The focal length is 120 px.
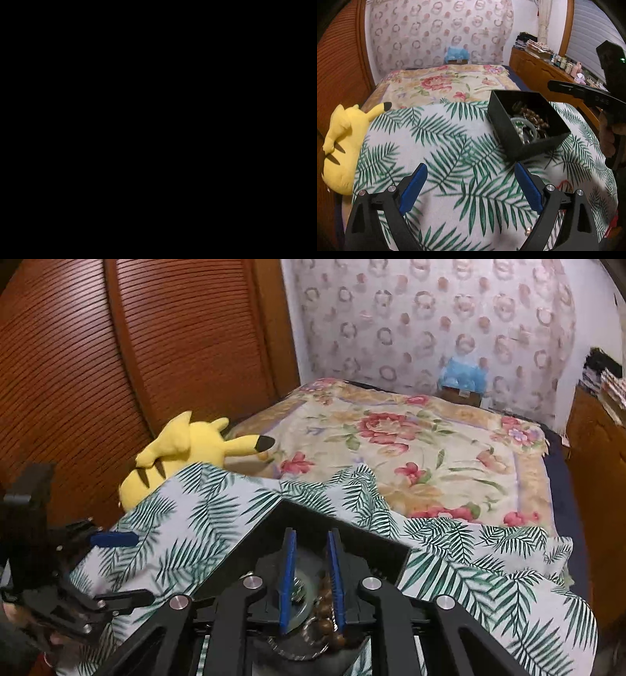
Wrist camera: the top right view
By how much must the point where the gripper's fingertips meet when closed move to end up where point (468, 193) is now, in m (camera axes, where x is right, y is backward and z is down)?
(-0.004, -0.019, 0.052)

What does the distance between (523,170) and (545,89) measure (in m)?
1.590

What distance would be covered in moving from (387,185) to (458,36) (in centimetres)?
201.1

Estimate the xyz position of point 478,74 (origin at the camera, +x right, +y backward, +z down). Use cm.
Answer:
(6.3, -107.6, -56.5)

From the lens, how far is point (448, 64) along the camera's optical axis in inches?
45.76

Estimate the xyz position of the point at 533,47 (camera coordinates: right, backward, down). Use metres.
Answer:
(0.880, -1.199, -1.196)

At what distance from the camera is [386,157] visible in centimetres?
16.7

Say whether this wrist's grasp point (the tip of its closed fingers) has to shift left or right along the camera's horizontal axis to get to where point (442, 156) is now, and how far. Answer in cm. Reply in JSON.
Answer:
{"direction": "left", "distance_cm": 4.7}

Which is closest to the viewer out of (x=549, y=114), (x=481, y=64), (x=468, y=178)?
(x=468, y=178)

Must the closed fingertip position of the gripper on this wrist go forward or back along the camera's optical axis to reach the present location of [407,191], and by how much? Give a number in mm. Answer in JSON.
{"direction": "back", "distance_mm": 61}

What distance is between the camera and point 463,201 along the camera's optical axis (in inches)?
5.57

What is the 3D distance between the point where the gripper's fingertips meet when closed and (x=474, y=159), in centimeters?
5.5

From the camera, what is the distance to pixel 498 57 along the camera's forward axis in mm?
1750

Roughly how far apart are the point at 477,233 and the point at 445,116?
0.711ft

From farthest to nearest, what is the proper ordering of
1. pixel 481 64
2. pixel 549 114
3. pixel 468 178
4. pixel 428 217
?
1. pixel 481 64
2. pixel 549 114
3. pixel 468 178
4. pixel 428 217

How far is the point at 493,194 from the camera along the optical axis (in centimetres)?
15.1

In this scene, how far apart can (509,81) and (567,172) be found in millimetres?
1049

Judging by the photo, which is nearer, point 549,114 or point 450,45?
point 549,114

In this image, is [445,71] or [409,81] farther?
[445,71]

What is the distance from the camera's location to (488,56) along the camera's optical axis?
1720 millimetres

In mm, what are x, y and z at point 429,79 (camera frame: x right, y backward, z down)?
(-375, -952, -468)

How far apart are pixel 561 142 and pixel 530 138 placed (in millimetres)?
69

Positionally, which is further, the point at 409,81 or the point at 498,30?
the point at 498,30

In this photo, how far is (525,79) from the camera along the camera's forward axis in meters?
1.612

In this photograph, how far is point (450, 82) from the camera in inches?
36.30

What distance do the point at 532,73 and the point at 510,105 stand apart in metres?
1.619

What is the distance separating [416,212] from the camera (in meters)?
0.121
